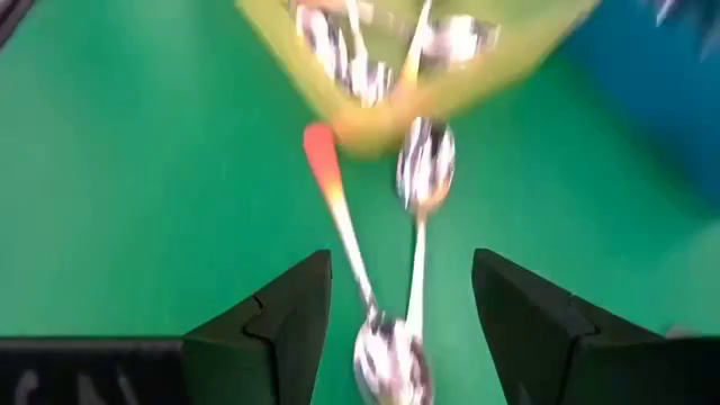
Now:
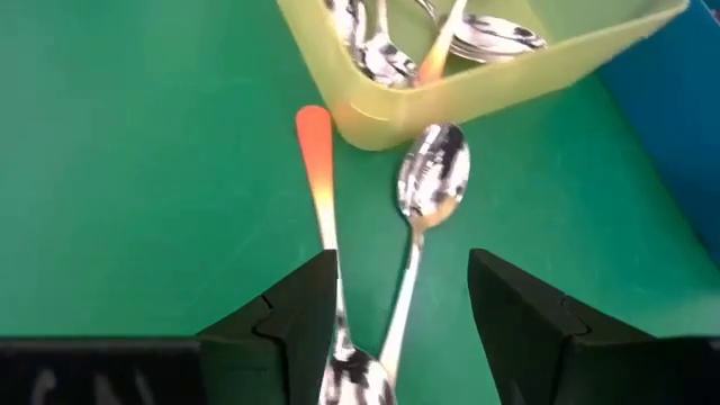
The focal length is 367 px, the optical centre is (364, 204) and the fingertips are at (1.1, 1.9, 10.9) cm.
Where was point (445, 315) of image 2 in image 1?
[458, 278]
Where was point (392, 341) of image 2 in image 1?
[413, 302]
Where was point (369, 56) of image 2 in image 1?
[354, 75]
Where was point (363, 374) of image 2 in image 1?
[393, 329]
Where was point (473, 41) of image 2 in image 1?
[439, 46]
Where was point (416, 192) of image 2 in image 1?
[413, 181]
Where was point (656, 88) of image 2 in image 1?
[611, 57]
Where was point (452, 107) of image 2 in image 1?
[431, 105]
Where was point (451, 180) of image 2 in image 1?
[440, 166]
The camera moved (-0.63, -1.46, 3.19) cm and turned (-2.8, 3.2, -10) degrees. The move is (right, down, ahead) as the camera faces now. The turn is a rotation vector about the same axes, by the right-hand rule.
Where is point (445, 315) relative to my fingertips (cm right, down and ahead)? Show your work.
Match in image 1: (458, 278)
Lens distortion: small
With the camera's turn undone = (458, 278) rotated by (2.8, -3.2, 10) degrees = (423, 272)
Parallax in y = 272 - 315 = -43 px
Pixels from centre = 272 - 204 = 68 px
Depth = (focal length · move down - pixels from centre · move ahead) / parallax = (367 · (-1.46) - 68 · 3.19) / (-43) = (-535.82 - 216.92) / (-43) = -752.74 / (-43) = 17.5 cm
Right of the camera = (x - centre x) · depth / focal length = (445 - 364) · 17.5 / 367 = 3.9 cm
Down from the camera = (y - centre y) · depth / focal length = (315 - 204) · 17.5 / 367 = 5.3 cm
From the fingertips = (right, down, depth) - fingertips = (3.9, 5.3, 17.5) - (1.1, 1.9, 10.9) = (2.8, 3.4, 6.6) cm
Would closing now pinch that exact spot? no
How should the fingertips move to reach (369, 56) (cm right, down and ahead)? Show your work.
Match in image 1: (354, 75)
Lens distortion: small
With the camera's turn undone = (354, 75) rotated by (2.8, -3.2, 10) degrees = (358, 53)
Parallax in x = 358 - 369 = -11 px
Pixels from centre = 358 - 364 = -6 px
Depth = (focal length · move right - pixels from centre · move ahead) / parallax = (367 · (-0.63) - (-6) · 3.19) / (-11) = (-231.21 - (-19.14)) / (-11) = -212.07 / (-11) = 19.3 cm
Right of the camera = (x - centre x) · depth / focal length = (369 - 364) · 19.3 / 367 = 0.3 cm
Down from the camera = (y - centre y) · depth / focal length = (56 - 204) · 19.3 / 367 = -7.8 cm
From the fingertips = (right, down, depth) - fingertips = (0.3, -7.8, 19.3) - (1.1, 1.9, 10.9) = (-0.8, -9.7, 8.4) cm
Would closing now pinch that exact spot? no
